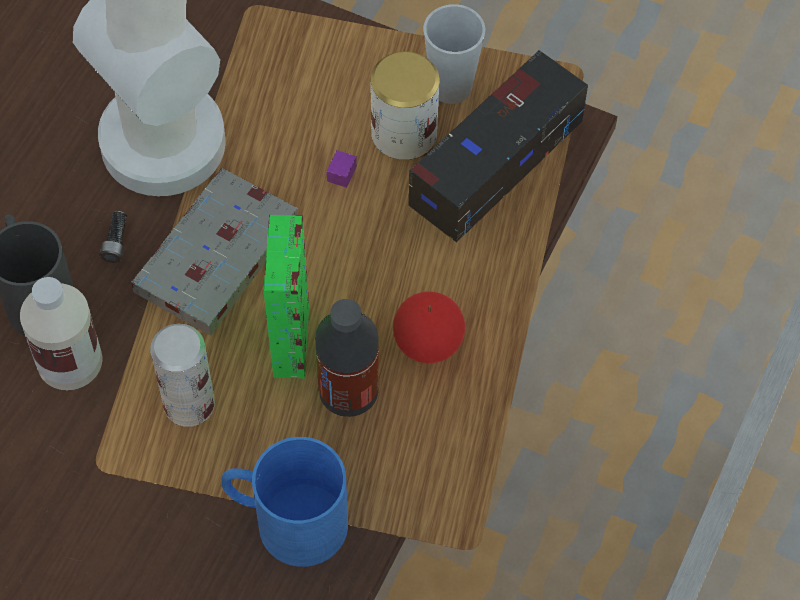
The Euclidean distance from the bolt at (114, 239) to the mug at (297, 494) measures 0.36 meters.
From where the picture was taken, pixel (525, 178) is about 2.09 meters away.
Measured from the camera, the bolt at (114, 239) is 2.03 meters away.
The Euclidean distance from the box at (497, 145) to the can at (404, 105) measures 0.11 meters.
